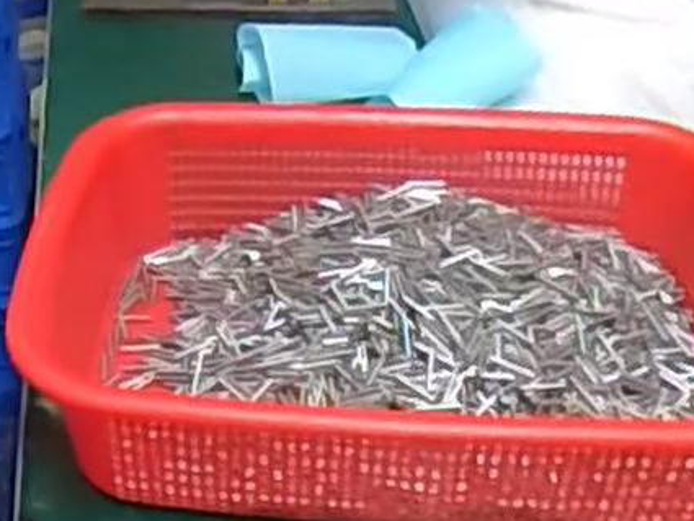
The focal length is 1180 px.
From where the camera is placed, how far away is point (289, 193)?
1.865ft

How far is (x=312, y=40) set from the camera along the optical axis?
71.4 centimetres

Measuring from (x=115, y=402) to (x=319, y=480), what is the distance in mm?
83

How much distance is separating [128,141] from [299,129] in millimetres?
80

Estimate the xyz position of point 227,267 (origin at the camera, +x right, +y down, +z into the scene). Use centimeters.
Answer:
(-5.5, 0.3, 54.4)

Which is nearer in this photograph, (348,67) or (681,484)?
(681,484)

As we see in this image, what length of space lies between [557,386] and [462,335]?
39 millimetres

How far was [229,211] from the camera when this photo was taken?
0.570 m

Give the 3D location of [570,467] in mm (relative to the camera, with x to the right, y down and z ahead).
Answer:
(73, 69, 412)

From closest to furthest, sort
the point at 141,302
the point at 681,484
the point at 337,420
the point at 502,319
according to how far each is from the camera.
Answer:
the point at 337,420 < the point at 681,484 < the point at 502,319 < the point at 141,302

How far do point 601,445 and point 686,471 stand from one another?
0.043 m

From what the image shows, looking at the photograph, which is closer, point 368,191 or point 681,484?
point 681,484

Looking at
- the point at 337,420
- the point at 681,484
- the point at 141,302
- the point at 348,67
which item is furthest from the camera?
the point at 348,67

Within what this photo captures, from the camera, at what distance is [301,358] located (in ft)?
1.562

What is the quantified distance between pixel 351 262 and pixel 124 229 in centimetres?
11.8

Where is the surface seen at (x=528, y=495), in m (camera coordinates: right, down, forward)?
(0.061, 0.081, 0.425)

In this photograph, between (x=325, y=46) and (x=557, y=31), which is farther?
(x=557, y=31)

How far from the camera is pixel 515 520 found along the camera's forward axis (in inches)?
17.26

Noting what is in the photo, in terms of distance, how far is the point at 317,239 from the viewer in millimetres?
542

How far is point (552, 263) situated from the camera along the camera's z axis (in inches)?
20.44

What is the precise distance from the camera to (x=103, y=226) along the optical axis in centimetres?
55.2

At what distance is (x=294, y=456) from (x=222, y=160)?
18.9cm

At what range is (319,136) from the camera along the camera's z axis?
55.0 cm
